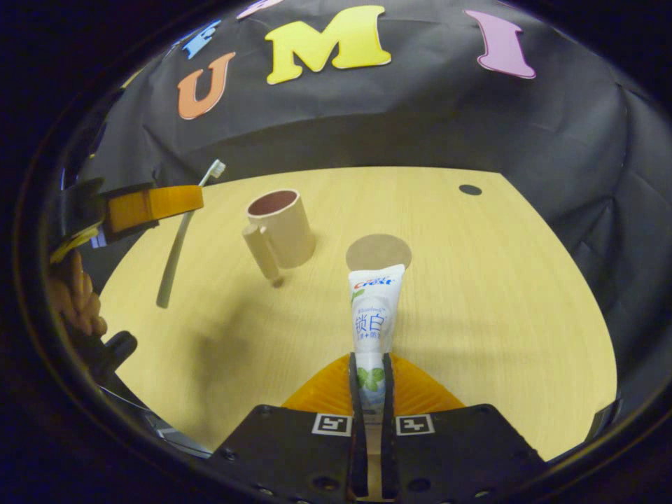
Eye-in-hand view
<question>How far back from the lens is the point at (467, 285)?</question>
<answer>0.247 m</answer>
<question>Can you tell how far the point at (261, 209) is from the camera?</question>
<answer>0.313 m</answer>
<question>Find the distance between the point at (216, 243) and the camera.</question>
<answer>0.410 m</answer>
